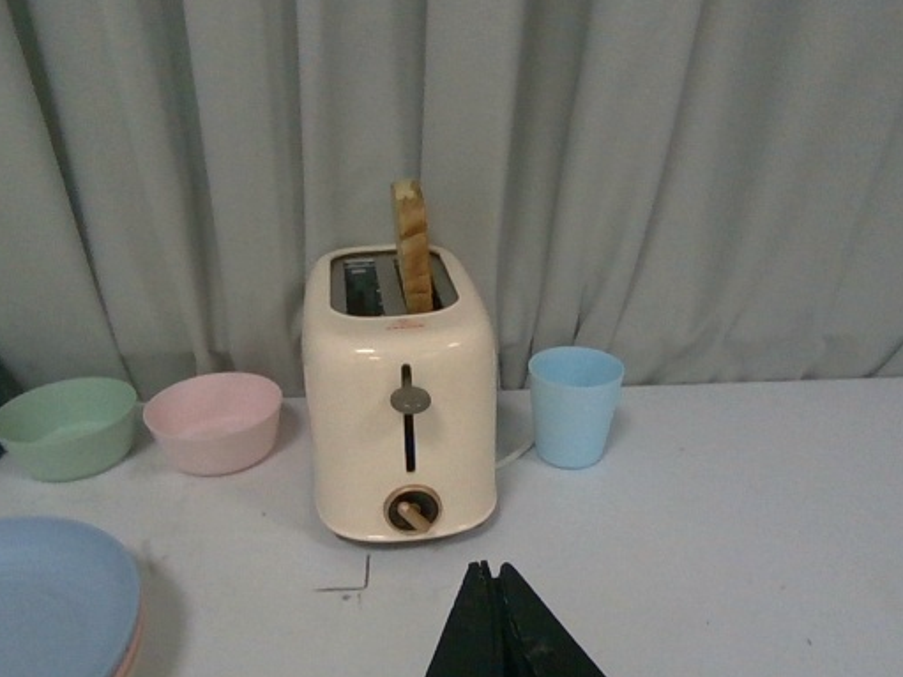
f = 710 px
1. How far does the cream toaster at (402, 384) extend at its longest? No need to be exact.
I make the cream toaster at (402, 384) about 20 centimeters.
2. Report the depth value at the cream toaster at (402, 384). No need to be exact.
I'd estimate 43 centimeters.
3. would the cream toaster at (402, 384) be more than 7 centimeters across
Yep.
